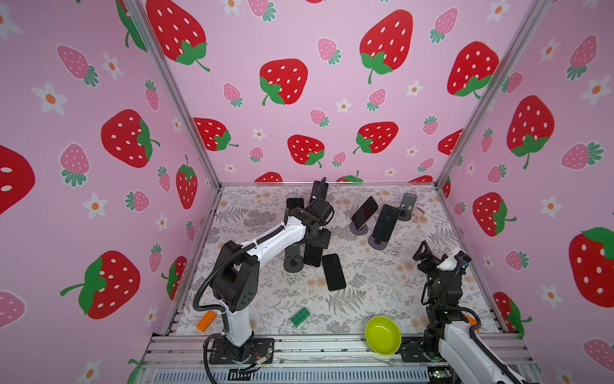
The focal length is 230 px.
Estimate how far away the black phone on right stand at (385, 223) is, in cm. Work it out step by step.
Edge pixels: (379, 241), (391, 205)
Physical size ≈ 15.2 cm
Size in the image = √((391 − 379)² + (241 − 205)²) = 38 px
Depth = focal length × physical size / size in the image = 230 × 15.2 / 38 = 92.0 cm
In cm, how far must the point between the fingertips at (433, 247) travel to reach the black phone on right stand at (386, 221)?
19.3
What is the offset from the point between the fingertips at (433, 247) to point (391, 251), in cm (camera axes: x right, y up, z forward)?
-9.9, -4.7, 16.0
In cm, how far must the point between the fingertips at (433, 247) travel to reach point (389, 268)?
19.6
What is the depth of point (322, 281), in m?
0.906
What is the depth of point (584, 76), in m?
0.590
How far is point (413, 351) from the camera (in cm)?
74.6
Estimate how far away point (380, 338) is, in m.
0.777
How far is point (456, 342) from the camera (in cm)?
57.8
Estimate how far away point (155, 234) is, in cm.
80.7
